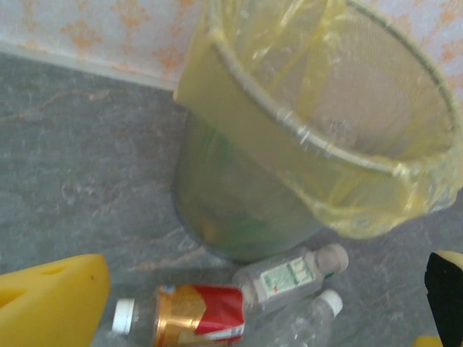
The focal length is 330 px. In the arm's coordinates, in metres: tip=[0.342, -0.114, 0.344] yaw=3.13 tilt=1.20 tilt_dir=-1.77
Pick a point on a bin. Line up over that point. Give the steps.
Bin: at (324, 123)
Where the gripper would land: below the picture
Offset right in the picture ≈ 0.170 m
Offset up in the picture ≈ 0.283 m
Picture right, in the arm's axes = (cos(yaw), sin(yaw)) = (cos(3.13), sin(3.13)) = (-1.000, 0.012)
Picture up, in the arm's axes = (-sin(yaw), cos(yaw)) = (-0.012, -1.000)
Move = offset right × picture right + offset up × picture up = 0.170 × (-1.000, 0.012) + 0.283 × (-0.012, -1.000) = (-0.173, -0.281) m
New position = tip + move = (0.342, -0.114) + (-0.173, -0.281) = (0.169, -0.395) m
Distance to move = √((-0.173)² + (-0.281)²) = 0.330 m
Lined up already (within 0.02 m)? 0.330 ≥ 0.02, so no
